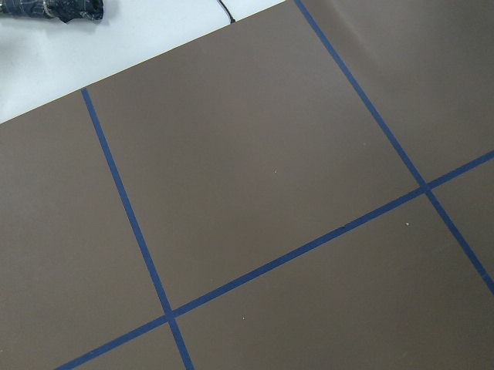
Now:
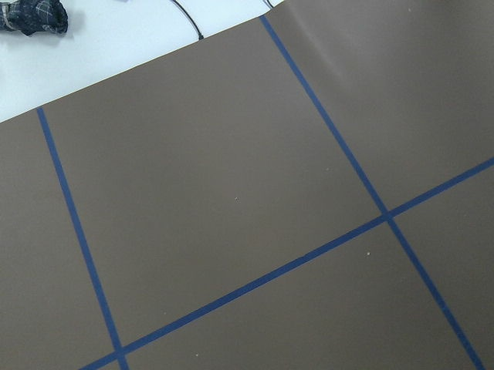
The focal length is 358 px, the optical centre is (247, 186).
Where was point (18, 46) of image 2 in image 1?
[57, 33]
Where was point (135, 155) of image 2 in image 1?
[177, 132]
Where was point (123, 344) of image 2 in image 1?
[172, 308]
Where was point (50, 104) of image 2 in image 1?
[93, 85]
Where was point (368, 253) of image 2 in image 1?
[407, 224]
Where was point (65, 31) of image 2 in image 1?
[101, 17]
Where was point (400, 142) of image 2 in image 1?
[436, 116]
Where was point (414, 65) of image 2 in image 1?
[448, 41]
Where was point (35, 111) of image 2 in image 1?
[80, 92]
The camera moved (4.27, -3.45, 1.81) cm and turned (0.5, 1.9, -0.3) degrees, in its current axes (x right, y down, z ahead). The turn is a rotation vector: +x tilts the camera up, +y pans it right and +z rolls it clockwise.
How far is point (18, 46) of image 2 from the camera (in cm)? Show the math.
In image 1: (57, 33)
Lens distortion: small
Without the rotation = (57, 33) rotated by (-0.5, -1.9, 0.3) degrees = (43, 33)
Parallax in x = 43 − 18 = 25 px
Pixels from centre = 43 − 247 = -204 px
Depth = (focal length × move right − pixels from centre × move ahead) ÷ parallax = (358 × 4.27 − (-204) × 1.81) ÷ 25 = (1528.66 − (-369.24)) ÷ 25 = 1897.9 ÷ 25 = 75.9 cm
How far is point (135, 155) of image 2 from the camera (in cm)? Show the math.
In image 1: (177, 132)
Lens distortion: small
Without the rotation = (177, 132) rotated by (-0.5, -1.9, 0.3) degrees = (165, 134)
Parallax in x = 165 − 135 = 30 px
Pixels from centre = 165 − 247 = -82 px
Depth = (focal length × move right − pixels from centre × move ahead) ÷ parallax = (358 × 4.27 − (-82) × 1.81) ÷ 30 = (1528.66 − (-148.42)) ÷ 30 = 1677.08 ÷ 30 = 55.9 cm
